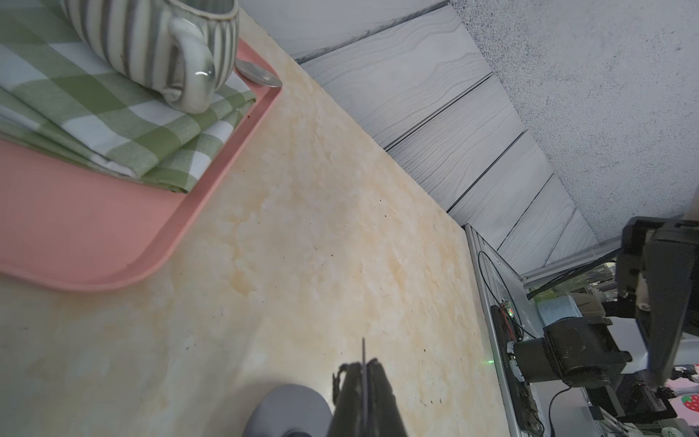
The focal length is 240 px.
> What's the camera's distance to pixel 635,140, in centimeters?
About 45.9 centimeters from the camera.
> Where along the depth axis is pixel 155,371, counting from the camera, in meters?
0.133 meters or so.
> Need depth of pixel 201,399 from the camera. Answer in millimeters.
Depth: 141 millimeters.
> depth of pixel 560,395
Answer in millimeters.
Approximately 563 millimeters.
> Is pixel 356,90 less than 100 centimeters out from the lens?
Yes
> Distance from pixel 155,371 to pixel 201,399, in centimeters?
Roughly 2.9 centimeters.
